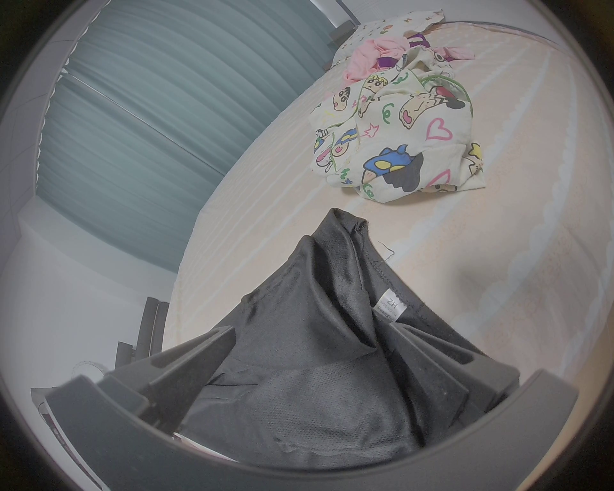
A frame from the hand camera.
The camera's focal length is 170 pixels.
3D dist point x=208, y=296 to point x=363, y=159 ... 41.7 cm
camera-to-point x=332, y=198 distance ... 20.6 cm
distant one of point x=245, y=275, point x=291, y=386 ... point x=245, y=275
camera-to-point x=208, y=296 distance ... 35.7 cm
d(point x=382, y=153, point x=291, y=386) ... 21.4 cm
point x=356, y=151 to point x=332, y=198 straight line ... 7.0 cm
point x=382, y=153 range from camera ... 12.8 cm
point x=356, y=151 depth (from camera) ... 14.8 cm
